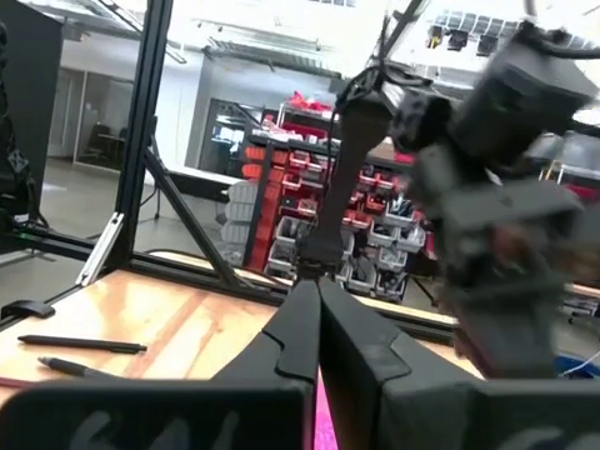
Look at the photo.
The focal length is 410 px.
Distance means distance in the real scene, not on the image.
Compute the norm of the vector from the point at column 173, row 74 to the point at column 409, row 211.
3663 mm
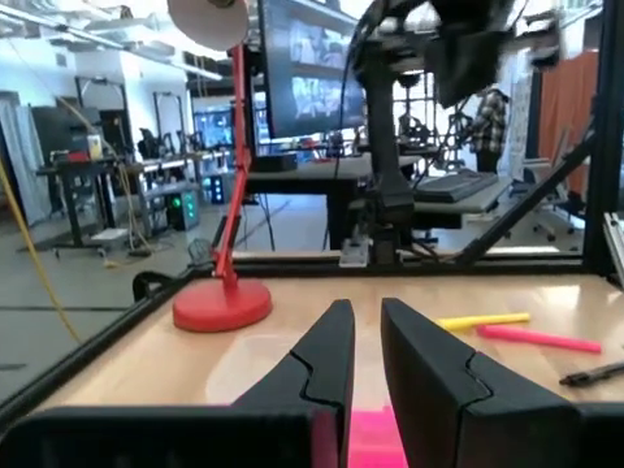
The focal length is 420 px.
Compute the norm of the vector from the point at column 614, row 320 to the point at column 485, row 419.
631 mm
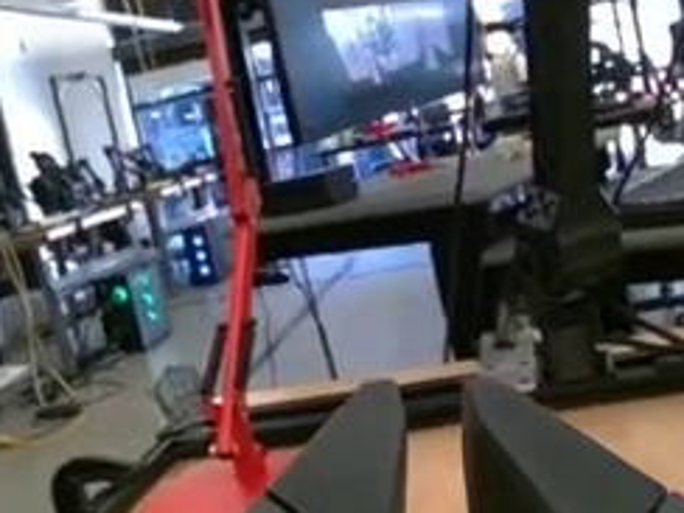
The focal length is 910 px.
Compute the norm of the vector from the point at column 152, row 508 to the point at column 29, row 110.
5295 mm
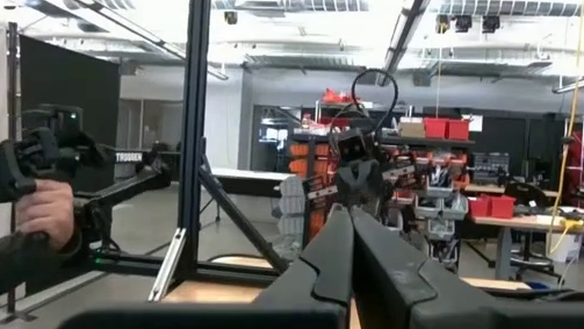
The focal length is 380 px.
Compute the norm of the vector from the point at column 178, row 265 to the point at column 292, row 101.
4118 mm
